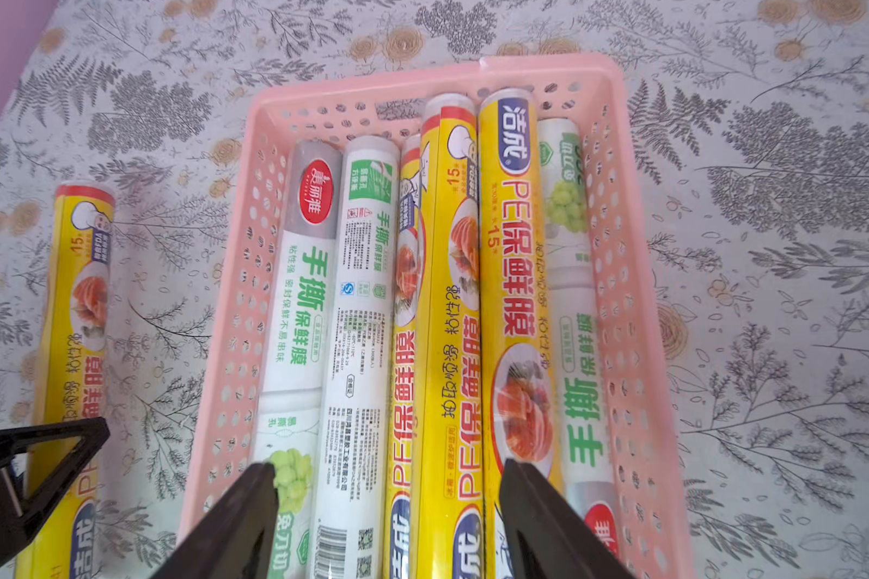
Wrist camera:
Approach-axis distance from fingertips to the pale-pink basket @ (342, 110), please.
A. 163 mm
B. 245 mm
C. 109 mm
B
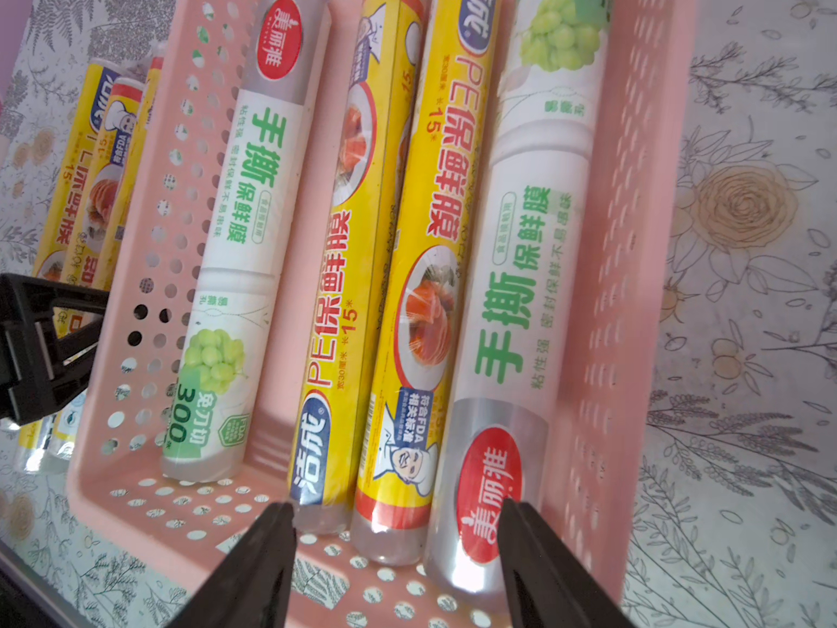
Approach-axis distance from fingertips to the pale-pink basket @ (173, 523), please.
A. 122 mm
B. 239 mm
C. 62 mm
C
